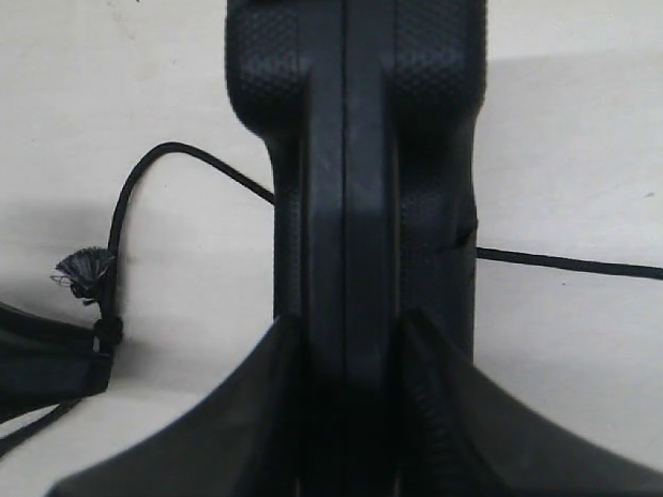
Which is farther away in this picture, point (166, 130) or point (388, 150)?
point (166, 130)
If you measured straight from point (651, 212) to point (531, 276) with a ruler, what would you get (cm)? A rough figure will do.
7
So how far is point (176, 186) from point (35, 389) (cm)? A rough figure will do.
15
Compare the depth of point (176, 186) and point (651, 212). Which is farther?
point (176, 186)
